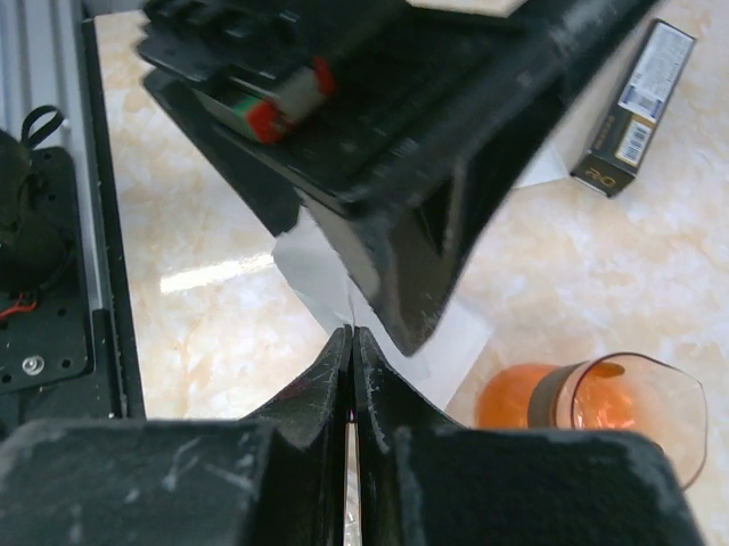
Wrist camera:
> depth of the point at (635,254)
~39.7 cm
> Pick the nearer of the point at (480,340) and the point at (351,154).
the point at (351,154)
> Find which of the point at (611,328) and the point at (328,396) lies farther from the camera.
the point at (611,328)
